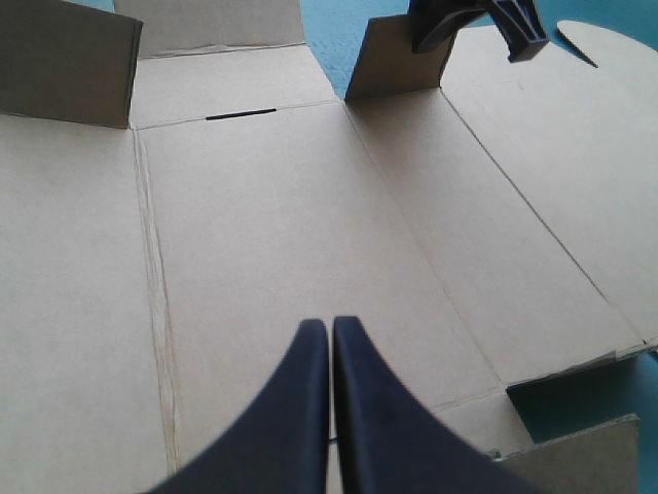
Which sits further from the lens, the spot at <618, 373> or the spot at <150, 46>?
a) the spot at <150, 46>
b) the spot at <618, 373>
a
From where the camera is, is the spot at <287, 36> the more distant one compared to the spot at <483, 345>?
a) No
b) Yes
b
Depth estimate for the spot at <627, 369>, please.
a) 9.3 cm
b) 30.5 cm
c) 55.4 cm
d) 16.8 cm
b
